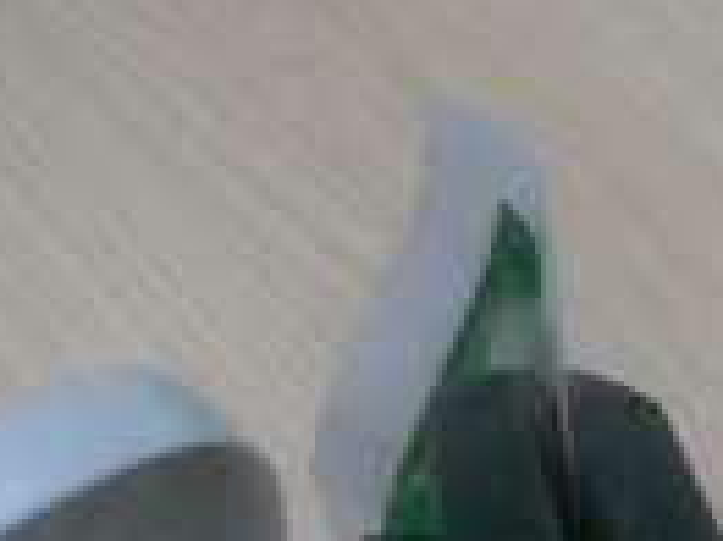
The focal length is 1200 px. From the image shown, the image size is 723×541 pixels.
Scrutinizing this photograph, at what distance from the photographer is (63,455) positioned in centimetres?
10.4

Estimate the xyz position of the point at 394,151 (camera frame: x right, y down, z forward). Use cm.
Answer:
(1.1, -3.7, 38.3)

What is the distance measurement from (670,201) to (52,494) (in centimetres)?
31.1

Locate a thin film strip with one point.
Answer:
(455, 278)

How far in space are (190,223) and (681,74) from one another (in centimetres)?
18.4

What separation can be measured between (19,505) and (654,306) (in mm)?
281

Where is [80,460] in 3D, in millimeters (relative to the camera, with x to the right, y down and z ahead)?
(-24, 17, 104)

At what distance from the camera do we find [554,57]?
16.50 inches

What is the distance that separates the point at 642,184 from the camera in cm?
38.7

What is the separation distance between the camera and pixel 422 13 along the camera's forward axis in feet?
1.40

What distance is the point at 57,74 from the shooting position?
1.269ft

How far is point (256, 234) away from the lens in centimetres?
35.5

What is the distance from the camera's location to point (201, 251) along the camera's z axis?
1.145 ft

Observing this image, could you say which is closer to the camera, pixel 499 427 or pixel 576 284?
pixel 499 427

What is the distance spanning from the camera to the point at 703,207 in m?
0.38
